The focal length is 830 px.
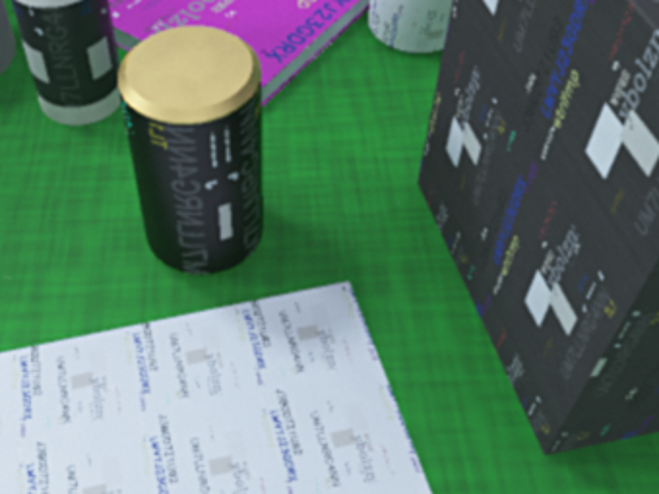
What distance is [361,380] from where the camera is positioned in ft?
1.36

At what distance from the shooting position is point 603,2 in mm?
279

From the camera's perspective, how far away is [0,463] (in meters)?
0.38

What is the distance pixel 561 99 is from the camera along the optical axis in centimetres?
31.8

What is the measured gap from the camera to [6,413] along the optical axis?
1.285 feet

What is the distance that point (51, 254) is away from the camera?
0.45 metres

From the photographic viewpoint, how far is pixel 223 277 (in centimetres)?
44.7

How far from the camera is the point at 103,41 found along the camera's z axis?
18.82 inches
